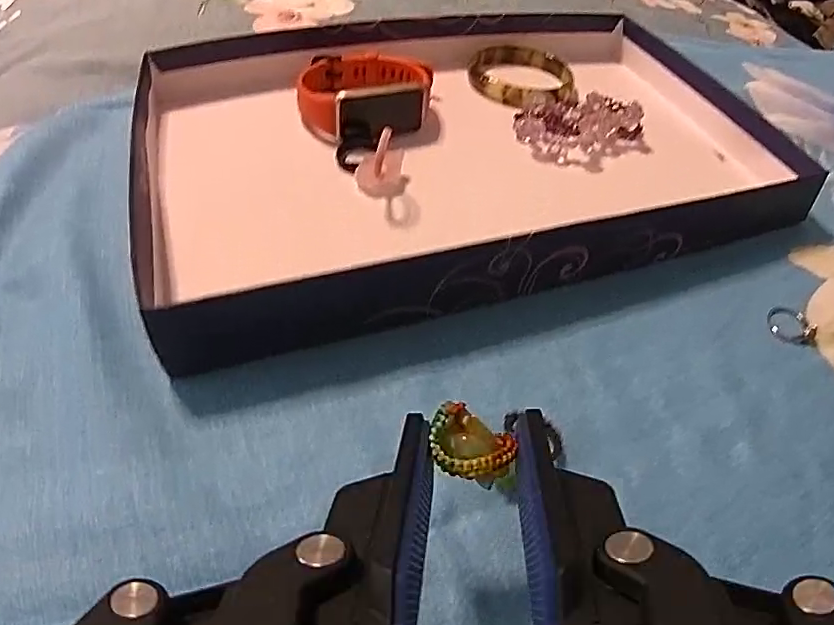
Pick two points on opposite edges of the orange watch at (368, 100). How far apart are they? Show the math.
Physical size ≈ 6.2 cm
Edge pixels: (297, 100), (429, 100)
Size in the image = 429 − 297 = 132 px
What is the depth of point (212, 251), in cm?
22.0
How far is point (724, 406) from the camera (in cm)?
19.8
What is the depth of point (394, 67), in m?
0.31
